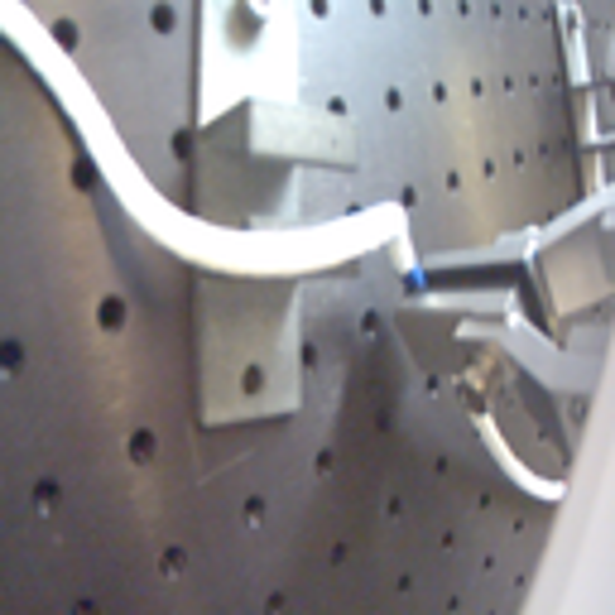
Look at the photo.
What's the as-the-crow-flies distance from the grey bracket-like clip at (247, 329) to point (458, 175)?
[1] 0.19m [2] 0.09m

2

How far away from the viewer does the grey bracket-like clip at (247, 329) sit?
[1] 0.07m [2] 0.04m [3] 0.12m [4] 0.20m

3

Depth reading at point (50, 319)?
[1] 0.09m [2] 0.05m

1

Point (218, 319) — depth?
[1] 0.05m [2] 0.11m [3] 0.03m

2

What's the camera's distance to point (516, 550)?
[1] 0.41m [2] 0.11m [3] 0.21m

3

